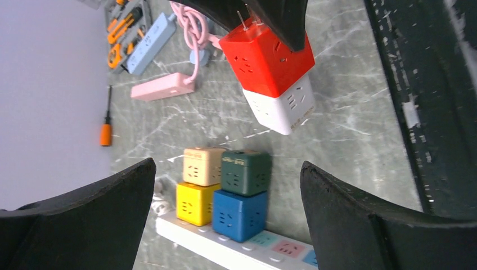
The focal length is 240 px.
[request] Exercise: find the lateral displacement from the fingertips to the white power strip near (270,251). (in inches)
[reply] 1.9 inches to the right, more or less.
[request] would 6 inches of forward travel leave the gripper short of the pink socket block near (167,86)
Answer yes or no.
[reply] Yes.
[request] How far away from the viewer does the white power strip near (270,251) sit (inches)?
[reply] Roughly 12.1 inches.
[request] How far sideways must you move the gripper to be aligned with the pink socket block near (167,86) (inches)?
[reply] Approximately 5.1 inches to the left.
